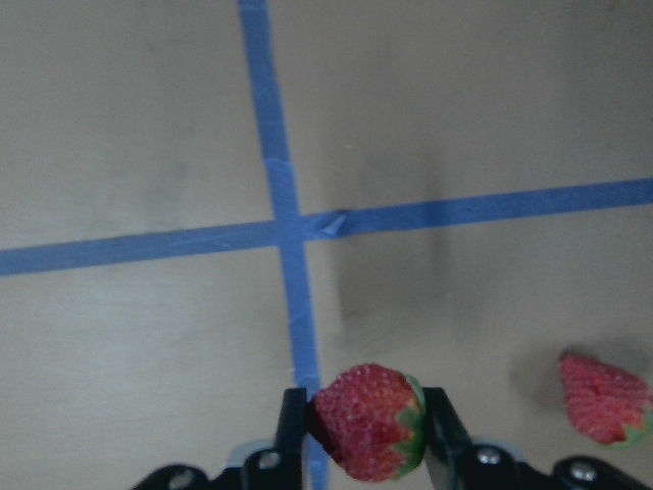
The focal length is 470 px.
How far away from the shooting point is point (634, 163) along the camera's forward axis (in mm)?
179

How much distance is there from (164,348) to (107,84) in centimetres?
10.1

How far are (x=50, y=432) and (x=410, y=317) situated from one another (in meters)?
0.156

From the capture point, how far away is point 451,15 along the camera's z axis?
0.538 feet

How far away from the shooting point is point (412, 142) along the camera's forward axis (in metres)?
0.174

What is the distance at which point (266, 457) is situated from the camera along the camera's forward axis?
0.112 meters

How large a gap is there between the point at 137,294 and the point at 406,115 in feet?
0.400

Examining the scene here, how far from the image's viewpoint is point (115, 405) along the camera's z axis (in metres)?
0.194

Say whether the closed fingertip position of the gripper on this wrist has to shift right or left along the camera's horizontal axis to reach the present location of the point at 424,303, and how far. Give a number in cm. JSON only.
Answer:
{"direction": "right", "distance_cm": 2.7}

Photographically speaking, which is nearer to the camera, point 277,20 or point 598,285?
point 277,20

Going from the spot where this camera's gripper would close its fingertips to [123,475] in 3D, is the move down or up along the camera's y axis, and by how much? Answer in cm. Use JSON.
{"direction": "down", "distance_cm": 4.0}

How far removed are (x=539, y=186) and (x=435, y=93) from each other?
0.054m

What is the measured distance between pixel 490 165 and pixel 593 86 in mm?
46

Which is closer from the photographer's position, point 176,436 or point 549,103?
point 549,103

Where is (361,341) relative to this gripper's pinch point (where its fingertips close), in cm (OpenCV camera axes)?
(0.1, -1.9, 3.1)

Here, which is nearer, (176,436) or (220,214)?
(220,214)

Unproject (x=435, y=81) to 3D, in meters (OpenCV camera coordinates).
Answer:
(0.038, -0.059, 0.169)

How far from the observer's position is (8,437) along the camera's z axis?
195 millimetres

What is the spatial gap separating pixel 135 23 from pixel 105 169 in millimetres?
51

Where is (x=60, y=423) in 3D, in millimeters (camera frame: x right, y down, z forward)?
(-110, 73, 195)

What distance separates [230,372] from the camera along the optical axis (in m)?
0.192

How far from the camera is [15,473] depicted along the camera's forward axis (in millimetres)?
199

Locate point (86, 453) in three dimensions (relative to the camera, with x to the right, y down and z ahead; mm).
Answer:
(-102, 87, 198)

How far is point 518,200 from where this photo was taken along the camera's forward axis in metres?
0.181

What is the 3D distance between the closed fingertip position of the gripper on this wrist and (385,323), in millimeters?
42
